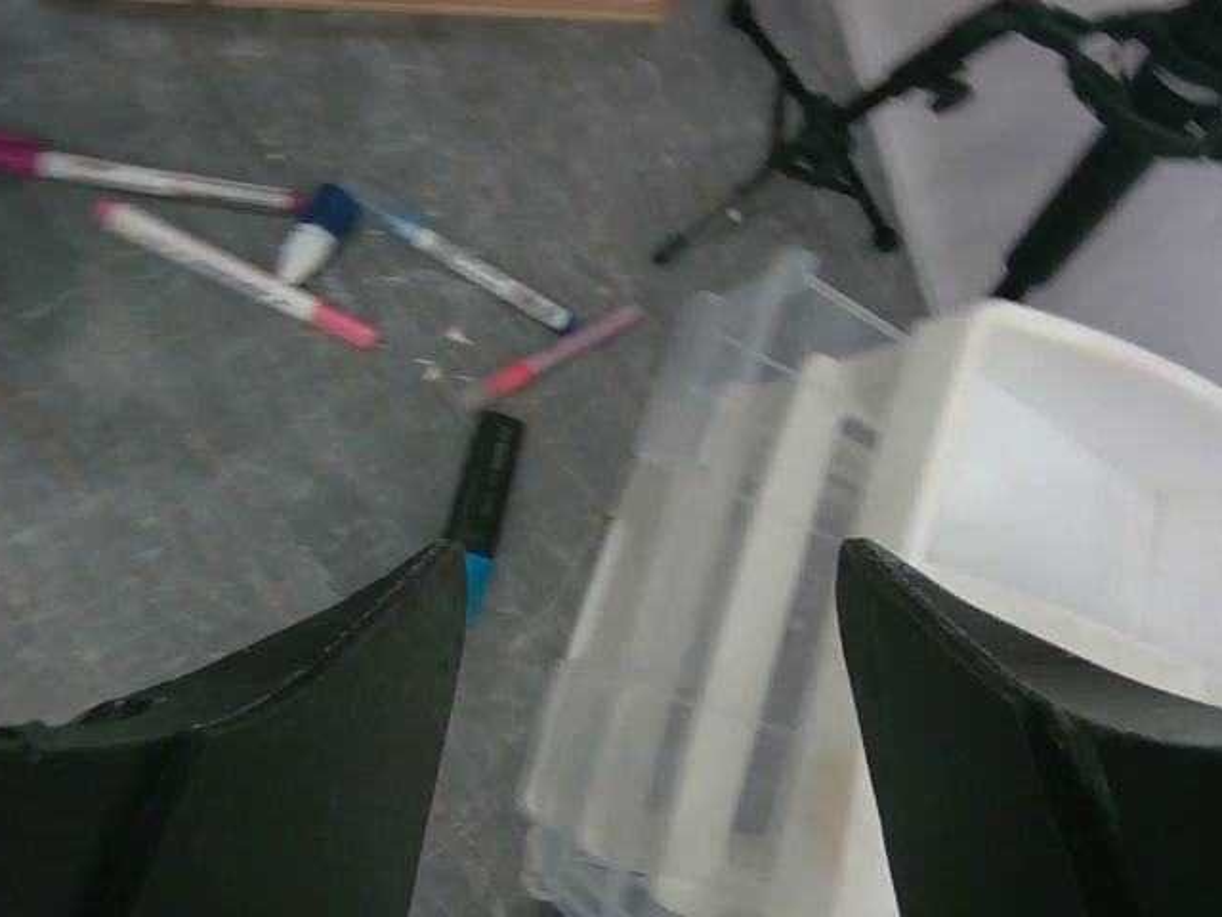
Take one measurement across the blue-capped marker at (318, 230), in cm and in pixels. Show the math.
Physical size ≈ 5.2 cm
Edges: (285, 282), (345, 191)
Apparent size = √((345 - 285)² + (282 - 191)²) = 109 px
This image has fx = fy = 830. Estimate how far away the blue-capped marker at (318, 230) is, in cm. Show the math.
Depth = focal length · physical size / apparent size = 830 · 5.2 / 109 = 39.6 cm
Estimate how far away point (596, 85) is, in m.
0.488
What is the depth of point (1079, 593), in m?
0.333
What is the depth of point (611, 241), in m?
0.480
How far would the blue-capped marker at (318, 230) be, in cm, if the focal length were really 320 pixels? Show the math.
Depth = focal length · physical size / apparent size = 320 · 5.2 / 109 = 15.3 cm
